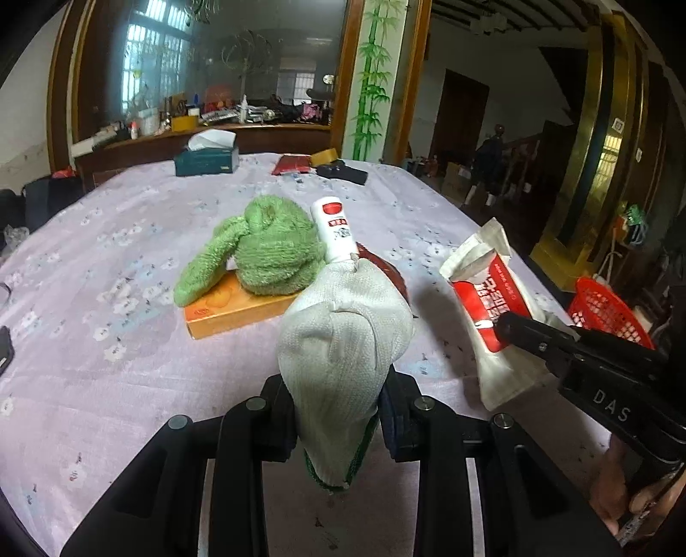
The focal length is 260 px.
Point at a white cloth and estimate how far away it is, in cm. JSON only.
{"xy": [343, 343], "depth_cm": 8.5}
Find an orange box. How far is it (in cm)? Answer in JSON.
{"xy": [240, 309], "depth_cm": 17.9}
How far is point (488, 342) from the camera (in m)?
0.147
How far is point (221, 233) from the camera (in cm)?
15.8
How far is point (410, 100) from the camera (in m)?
0.788
